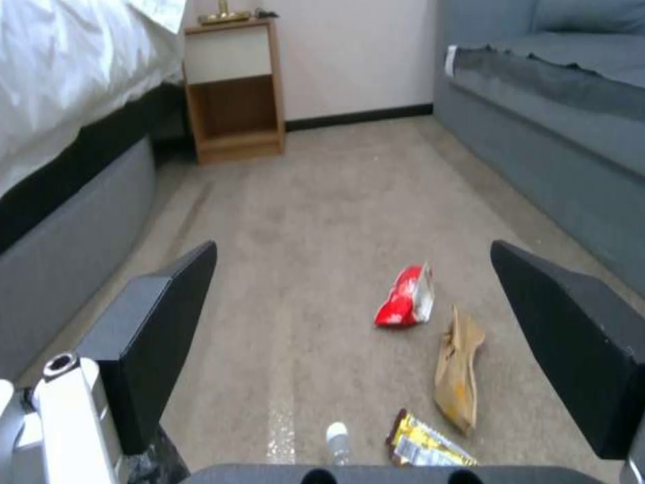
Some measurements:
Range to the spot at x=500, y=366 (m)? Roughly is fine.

About 0.58 m.

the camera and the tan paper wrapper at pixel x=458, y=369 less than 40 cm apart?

No.

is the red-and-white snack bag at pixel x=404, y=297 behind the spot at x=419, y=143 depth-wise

No.

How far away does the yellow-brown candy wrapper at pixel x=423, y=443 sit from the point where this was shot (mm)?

About 483 mm.

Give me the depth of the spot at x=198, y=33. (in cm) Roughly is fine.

About 138 cm.

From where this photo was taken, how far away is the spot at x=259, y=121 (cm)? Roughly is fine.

About 178 cm.

